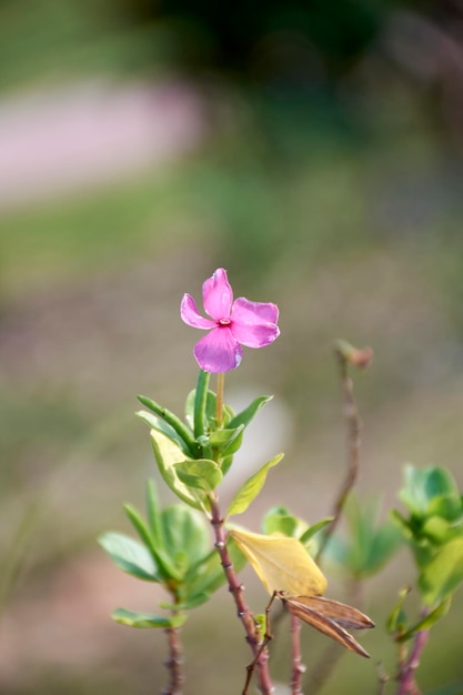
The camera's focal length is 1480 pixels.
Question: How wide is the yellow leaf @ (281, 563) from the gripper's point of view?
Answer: Around 2.0 cm

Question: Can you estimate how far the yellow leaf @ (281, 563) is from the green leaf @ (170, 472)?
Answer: Around 4.9 cm

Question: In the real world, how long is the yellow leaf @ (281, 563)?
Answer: Around 3.8 cm

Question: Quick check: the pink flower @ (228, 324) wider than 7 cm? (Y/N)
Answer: N

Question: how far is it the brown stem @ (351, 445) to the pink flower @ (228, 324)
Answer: Around 15.2 cm

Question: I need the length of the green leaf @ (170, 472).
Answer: Around 3.3 cm

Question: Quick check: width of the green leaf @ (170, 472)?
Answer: Around 1.2 cm

